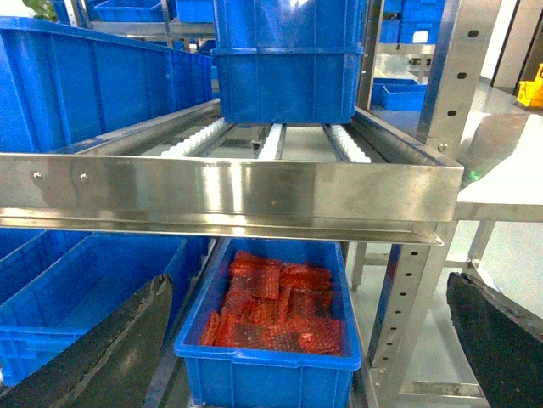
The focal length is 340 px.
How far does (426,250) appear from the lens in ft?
1.94

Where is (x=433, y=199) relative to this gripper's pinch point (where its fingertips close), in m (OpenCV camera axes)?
(0.171, -0.036, 0.288)

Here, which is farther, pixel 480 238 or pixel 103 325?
pixel 480 238

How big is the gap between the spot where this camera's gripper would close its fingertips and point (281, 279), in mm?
873

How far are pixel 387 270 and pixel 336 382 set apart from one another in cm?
23.2

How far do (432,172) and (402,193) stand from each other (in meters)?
0.04

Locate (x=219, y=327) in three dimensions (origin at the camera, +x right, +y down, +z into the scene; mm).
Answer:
(-130, 262, 766)

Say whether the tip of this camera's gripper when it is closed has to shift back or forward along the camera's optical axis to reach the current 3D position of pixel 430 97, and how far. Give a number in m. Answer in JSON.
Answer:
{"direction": "forward", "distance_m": 0.379}

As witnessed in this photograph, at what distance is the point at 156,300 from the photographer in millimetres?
88

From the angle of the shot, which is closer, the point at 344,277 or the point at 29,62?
the point at 29,62

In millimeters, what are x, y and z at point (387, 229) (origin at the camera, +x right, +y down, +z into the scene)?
(134, 22, 414)

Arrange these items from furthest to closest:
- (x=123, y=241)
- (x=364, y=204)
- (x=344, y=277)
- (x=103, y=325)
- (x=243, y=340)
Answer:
(x=123, y=241)
(x=344, y=277)
(x=243, y=340)
(x=364, y=204)
(x=103, y=325)

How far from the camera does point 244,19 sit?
0.76 meters

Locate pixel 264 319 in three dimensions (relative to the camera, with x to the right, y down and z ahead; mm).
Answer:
(-31, 261, 824)

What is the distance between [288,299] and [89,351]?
32.99 inches

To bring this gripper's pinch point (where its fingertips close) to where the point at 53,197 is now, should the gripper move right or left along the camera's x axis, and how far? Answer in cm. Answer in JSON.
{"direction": "left", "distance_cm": 27.9}

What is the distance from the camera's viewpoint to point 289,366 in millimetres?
618

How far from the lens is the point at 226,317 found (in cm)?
78.9

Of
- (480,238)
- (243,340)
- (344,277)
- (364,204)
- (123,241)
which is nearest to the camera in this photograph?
(364,204)

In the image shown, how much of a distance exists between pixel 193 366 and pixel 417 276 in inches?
17.82

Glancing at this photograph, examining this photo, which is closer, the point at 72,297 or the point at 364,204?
the point at 364,204

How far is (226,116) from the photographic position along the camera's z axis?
33.24 inches

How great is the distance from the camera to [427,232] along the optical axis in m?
0.42

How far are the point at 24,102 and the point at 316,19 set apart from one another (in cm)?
58.6

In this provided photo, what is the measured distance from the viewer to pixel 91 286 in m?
1.05

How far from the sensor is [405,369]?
0.83 m

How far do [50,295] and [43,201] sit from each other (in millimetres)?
589
